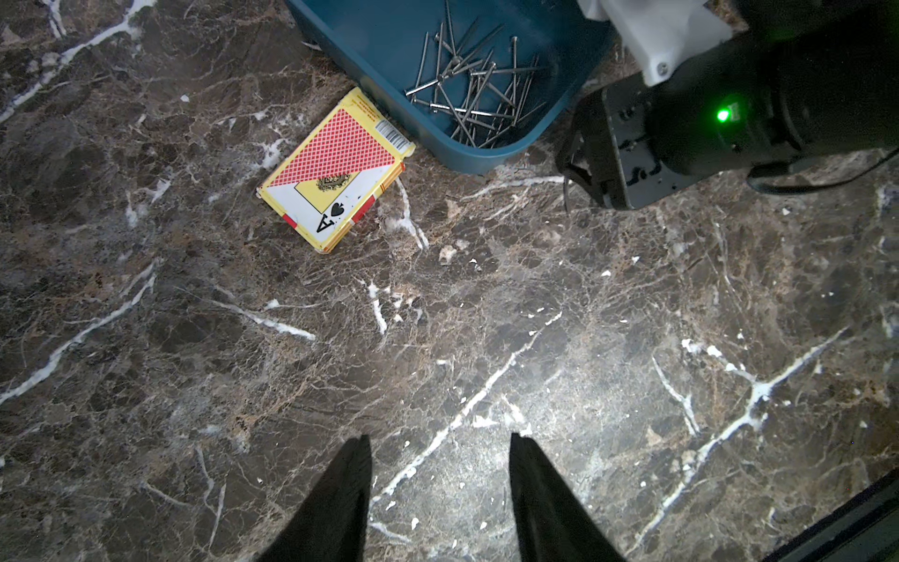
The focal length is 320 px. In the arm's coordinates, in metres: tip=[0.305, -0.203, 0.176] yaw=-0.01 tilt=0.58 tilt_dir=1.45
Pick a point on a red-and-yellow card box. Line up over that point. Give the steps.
Red-and-yellow card box: pixel (335, 170)
Spot straight below the gripper: (427, 362)
Error right in the image ≈ -0.072 m
Error up in the image ≈ 0.140 m
Image right, in the arm's axes = (cos(yaw), sin(yaw)) = (cos(-0.01), sin(-0.01)) = (1.000, -0.010)
Image up, in the arm's axes = (-sin(yaw), cos(yaw)) = (0.010, 1.000)
Move = error right * image right + error up * image up = -0.072 * (1.000, -0.010) + 0.140 * (0.010, 1.000) = (-0.071, 0.141) m
Goal = tip + move = (0.305, -0.203) + (-0.071, 0.141) = (0.234, -0.062) m
Distance to move = sqrt((-0.071)^2 + 0.141^2) = 0.158 m
Lined up to begin with (within 0.02 m)? 0.158 >= 0.02, so no
